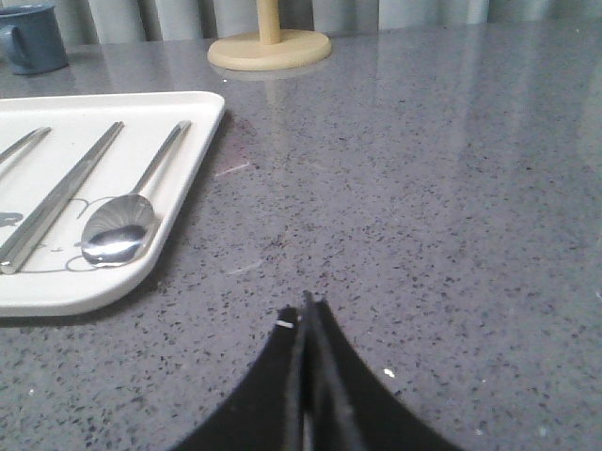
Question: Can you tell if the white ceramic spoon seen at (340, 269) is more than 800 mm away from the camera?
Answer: I can't see the white ceramic spoon here.

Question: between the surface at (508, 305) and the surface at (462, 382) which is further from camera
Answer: the surface at (508, 305)

